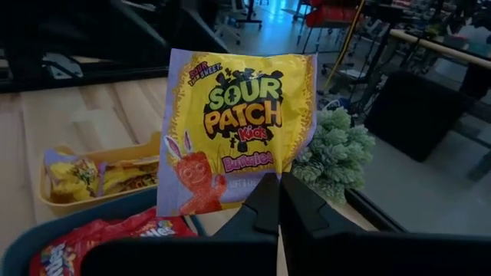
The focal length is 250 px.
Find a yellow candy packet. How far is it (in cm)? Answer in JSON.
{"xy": [239, 125], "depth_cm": 11.3}
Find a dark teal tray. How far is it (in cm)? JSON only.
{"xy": [132, 204], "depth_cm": 26.8}
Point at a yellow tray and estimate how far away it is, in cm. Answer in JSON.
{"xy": [143, 150], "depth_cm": 35.6}
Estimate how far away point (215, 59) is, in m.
0.117
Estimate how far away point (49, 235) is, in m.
0.228
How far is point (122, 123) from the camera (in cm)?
45.3
